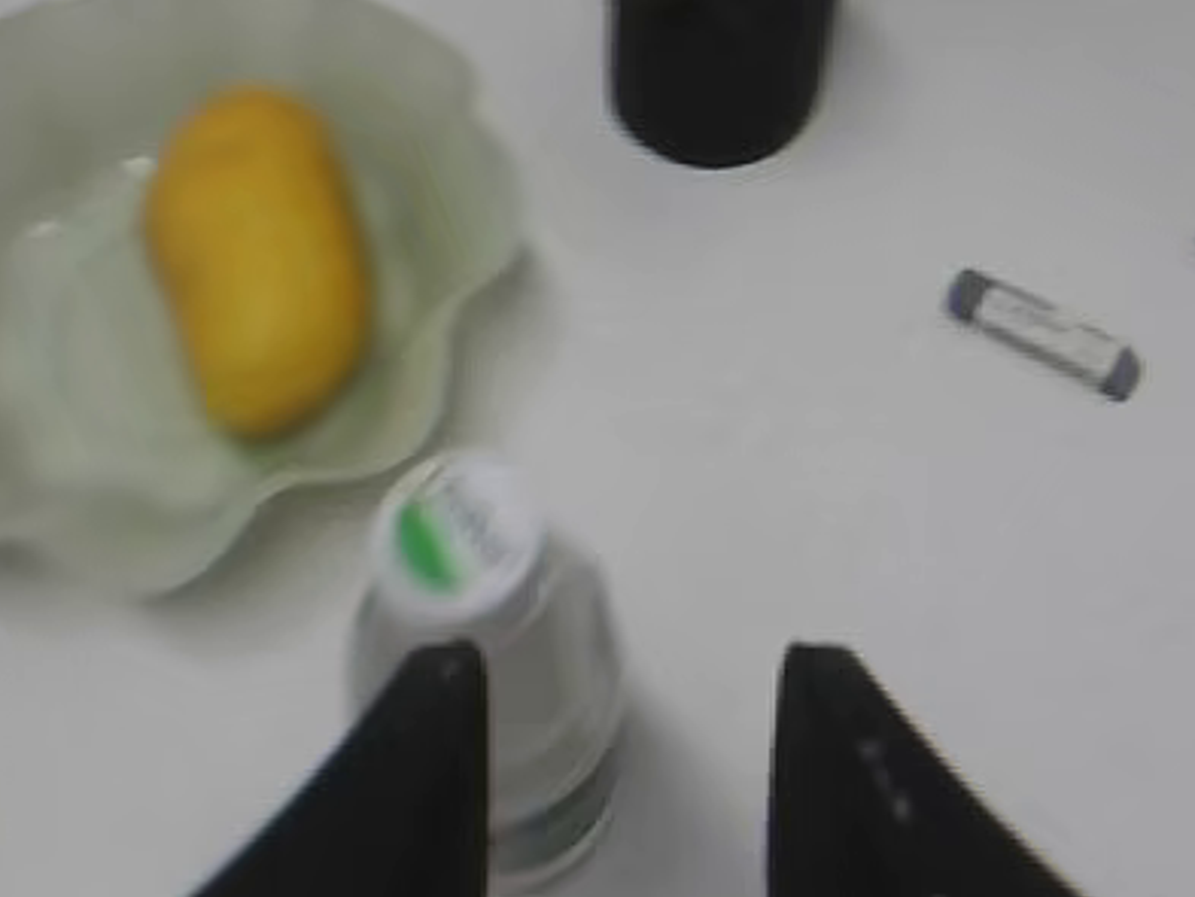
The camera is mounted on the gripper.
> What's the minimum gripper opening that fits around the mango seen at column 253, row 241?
5.9 centimetres
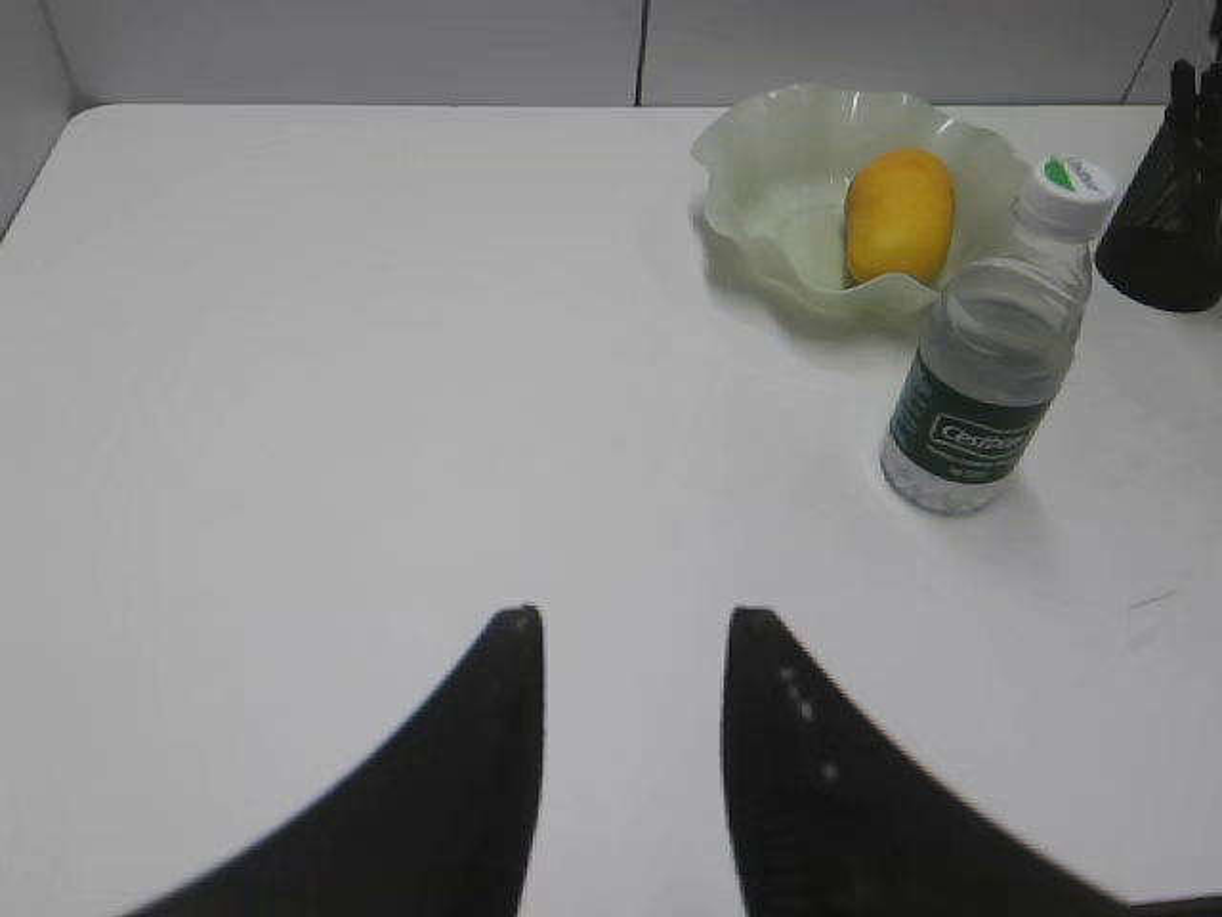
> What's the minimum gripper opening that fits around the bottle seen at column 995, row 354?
5.6 centimetres
